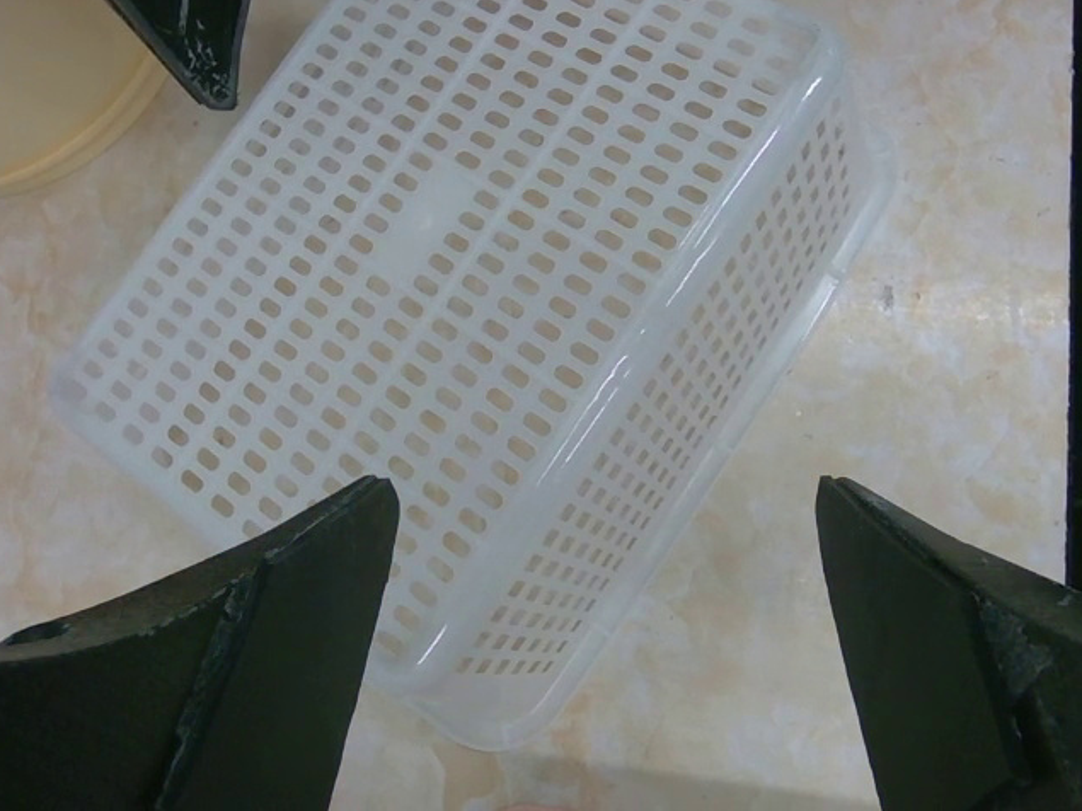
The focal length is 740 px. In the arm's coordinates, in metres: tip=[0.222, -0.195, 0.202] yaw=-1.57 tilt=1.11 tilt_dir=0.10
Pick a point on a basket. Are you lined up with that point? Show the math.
Basket: at (658, 201)
Where the gripper would land if lowered vertically: (688, 538)
Error right in the image ≈ 0.002 m
Error up in the image ≈ 0.111 m
Image right, in the arm's axes = (cos(yaw), sin(yaw)) = (cos(-1.57), sin(-1.57)) = (0.001, -1.000)
Image up, in the arm's axes = (-sin(yaw), cos(yaw)) = (1.000, 0.001)
Move = error right × image right + error up × image up = 0.002 × (0.001, -1.000) + 0.111 × (1.000, 0.001) = (0.111, -0.002) m
Goal = tip + move = (0.222, -0.195) + (0.111, -0.002) = (0.333, -0.197) m
Distance to move = √(0.111² + (-0.002)²) = 0.111 m
Lined up (within 0.02 m)? 0.111 ≥ 0.02, so no
